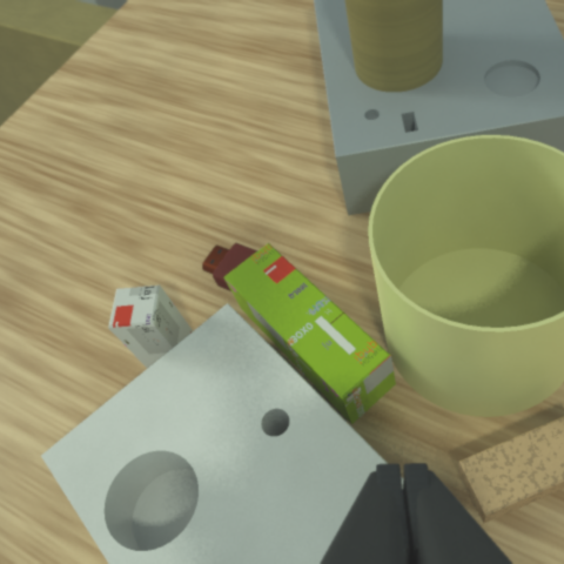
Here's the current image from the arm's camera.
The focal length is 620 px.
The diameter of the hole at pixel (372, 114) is 0.3 inches.
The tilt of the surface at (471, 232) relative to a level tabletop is 90°.
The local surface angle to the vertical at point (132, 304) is 90°.
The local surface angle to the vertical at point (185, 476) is 89°.
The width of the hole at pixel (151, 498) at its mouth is 1.4 inches.
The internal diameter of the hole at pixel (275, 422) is 0.4 inches.
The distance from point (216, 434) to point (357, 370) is 2.3 inches.
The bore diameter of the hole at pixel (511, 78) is 1.0 inches.
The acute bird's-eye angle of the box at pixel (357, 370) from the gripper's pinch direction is 49°.
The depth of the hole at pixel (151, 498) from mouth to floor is 1.0 inches.
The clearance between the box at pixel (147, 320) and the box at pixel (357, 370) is 1.0 inches.
